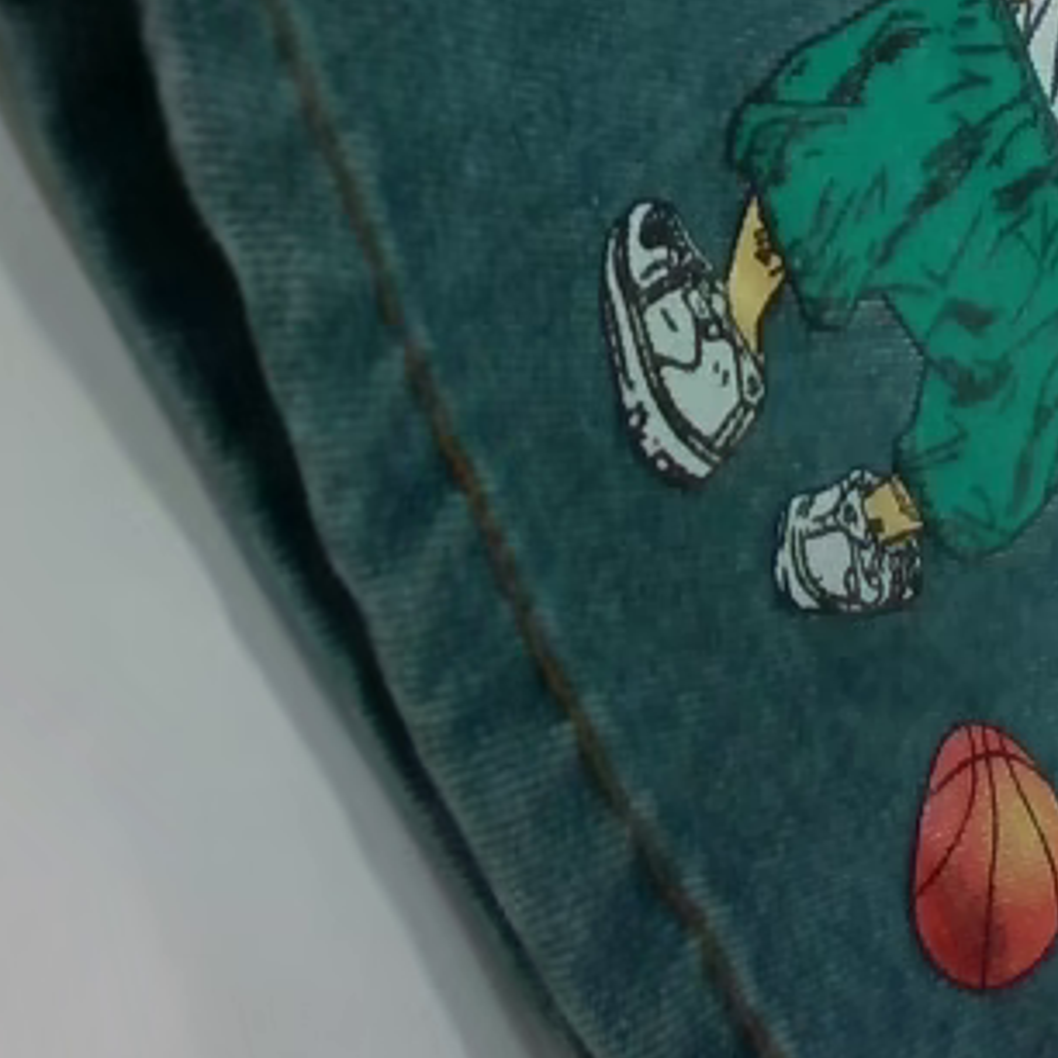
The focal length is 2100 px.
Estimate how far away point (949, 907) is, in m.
0.20
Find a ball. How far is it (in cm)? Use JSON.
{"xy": [997, 852], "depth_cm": 20.8}
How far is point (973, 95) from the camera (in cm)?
21.9
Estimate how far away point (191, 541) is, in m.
0.15
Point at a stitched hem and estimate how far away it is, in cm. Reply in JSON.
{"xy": [388, 420], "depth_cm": 16.0}
